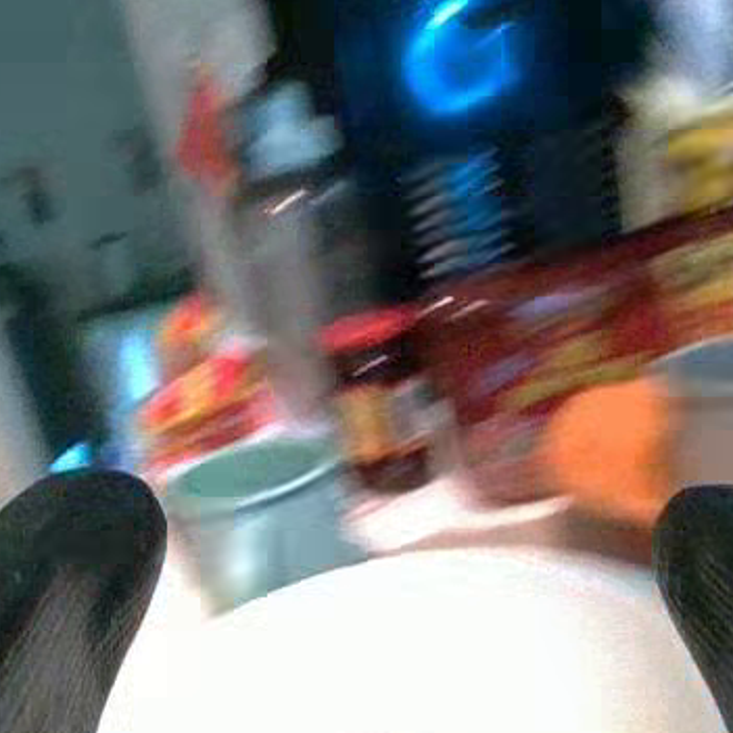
Can you estimate how wide the dark jar at 368,347 actually is? Tell me briefly.
Around 0.053 metres across.
From end to end, how long is the dark jar at 368,347? Tell me briefly.
Estimated 0.109 metres.
